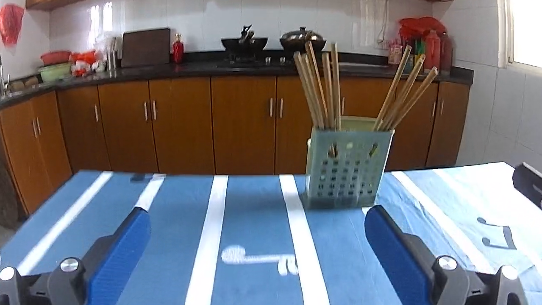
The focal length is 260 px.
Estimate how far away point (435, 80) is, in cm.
146.7
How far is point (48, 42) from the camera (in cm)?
174.4
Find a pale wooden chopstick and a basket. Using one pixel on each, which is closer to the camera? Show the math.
Pale wooden chopstick: pixel (425, 83), depth ≈ 31.0 cm
Basket: pixel (345, 162), depth ≈ 38.4 cm
Depths: 31.0 < 38.4
Closer to the camera: pale wooden chopstick
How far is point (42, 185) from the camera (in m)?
1.224
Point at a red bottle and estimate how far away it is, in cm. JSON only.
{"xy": [178, 49], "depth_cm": 180.9}
